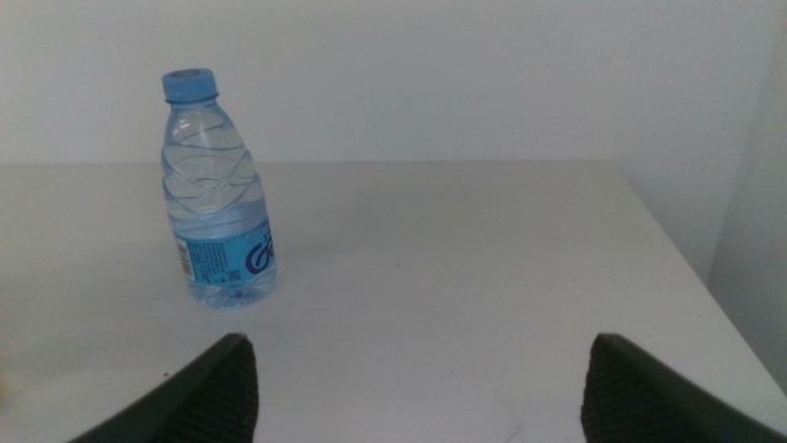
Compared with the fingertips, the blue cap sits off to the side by 5.1 inches to the left.
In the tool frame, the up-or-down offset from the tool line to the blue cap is 1.2 inches up.
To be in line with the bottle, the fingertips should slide 4.9 inches to the left.
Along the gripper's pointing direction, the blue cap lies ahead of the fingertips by 9.6 inches.
